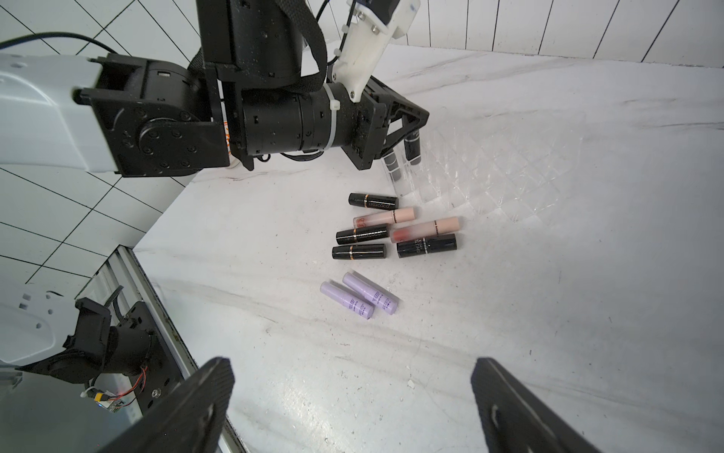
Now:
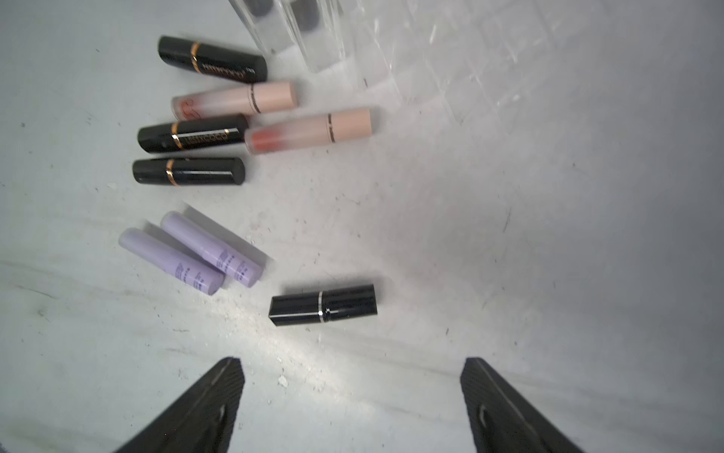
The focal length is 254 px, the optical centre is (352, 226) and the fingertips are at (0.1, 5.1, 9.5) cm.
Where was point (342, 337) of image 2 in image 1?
[451, 353]
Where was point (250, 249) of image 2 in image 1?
[389, 294]
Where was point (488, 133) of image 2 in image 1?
[533, 226]
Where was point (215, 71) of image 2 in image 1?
[374, 206]
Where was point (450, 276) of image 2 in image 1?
[525, 312]
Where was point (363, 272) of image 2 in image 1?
[462, 309]
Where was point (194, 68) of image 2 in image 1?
[364, 205]
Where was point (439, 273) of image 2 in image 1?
[516, 310]
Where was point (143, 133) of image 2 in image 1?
[338, 234]
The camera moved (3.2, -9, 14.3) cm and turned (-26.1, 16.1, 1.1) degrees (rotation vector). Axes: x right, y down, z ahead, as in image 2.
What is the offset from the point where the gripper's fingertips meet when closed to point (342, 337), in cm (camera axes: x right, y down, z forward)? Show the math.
Same point in image 1: (451, 353)
Lens distortion: small
Corrected for the turn = (451, 353) rotated by (26.1, -16.1, -1.1) degrees = (369, 223)
Shift in y = 223 - 337 = -114 px
Pixels from centre = 223 - 226 = -3 px
Depth = (focal length · move down - pixels from centre · move ahead) / shift = (254 · (-9) - (-3) · 14.3) / (-114) = (-2286 - (-42.9)) / (-114) = -2243.1 / (-114) = 19.7 cm
Right of the camera ≈ -0.8 cm
Down from the camera ≈ 8.0 cm
Offset = (right, down, depth) - fingertips = (-0.8, 8.0, 19.7) - (0.1, 5.1, 9.5) = (-0.9, 2.9, 10.2) cm
Would closing now pinch that exact spot? no
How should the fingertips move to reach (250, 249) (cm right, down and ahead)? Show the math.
Same point in image 1: (389, 294)
Lens distortion: small, but non-square pixels can throw off triangulation
Depth by eye ≈ 19.9 cm
Right of the camera = (x - centre x) · depth / focal length = (250 - 352) · 19.9 / 254 = -8.0 cm
Down from the camera = (y - centre y) · depth / focal length = (249 - 226) · 19.9 / 254 = 1.8 cm
Offset = (right, down, depth) - fingertips = (-8.0, 1.8, 19.9) - (0.1, 5.1, 9.5) = (-8.1, -3.3, 10.4) cm
Would closing now pinch that exact spot? no
